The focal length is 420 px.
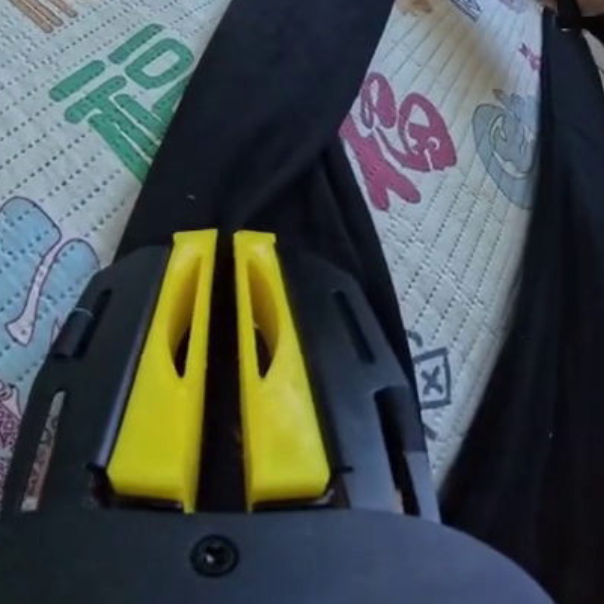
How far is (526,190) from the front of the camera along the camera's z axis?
0.958ft

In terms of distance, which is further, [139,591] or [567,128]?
[567,128]

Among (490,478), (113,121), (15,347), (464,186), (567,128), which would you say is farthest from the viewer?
(567,128)

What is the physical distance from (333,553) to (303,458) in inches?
0.78

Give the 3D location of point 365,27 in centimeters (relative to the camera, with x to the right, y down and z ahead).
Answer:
(5.2, -19.2, 26.1)

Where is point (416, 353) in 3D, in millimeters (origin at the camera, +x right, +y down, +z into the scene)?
(59, 27, 216)

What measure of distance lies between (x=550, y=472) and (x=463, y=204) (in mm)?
176

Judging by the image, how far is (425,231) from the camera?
0.780 feet

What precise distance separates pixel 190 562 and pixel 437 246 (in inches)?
8.65

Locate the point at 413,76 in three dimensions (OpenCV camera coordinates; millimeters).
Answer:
(86, -157, 272)

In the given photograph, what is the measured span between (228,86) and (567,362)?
273mm

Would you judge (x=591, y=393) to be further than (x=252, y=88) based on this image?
Yes

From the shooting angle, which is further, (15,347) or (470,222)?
(470,222)

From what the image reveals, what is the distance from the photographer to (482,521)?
0.677 feet

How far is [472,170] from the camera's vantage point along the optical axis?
0.270 metres

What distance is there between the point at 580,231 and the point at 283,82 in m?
0.259

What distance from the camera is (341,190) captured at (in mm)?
219

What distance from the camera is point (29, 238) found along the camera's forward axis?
153mm

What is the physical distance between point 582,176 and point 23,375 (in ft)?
1.399

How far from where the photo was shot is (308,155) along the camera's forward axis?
21.4 cm

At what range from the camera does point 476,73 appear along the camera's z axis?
1.021ft

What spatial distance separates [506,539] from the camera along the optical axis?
0.210 meters

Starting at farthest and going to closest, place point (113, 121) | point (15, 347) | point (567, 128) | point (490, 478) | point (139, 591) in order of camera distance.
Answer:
point (567, 128)
point (490, 478)
point (113, 121)
point (15, 347)
point (139, 591)
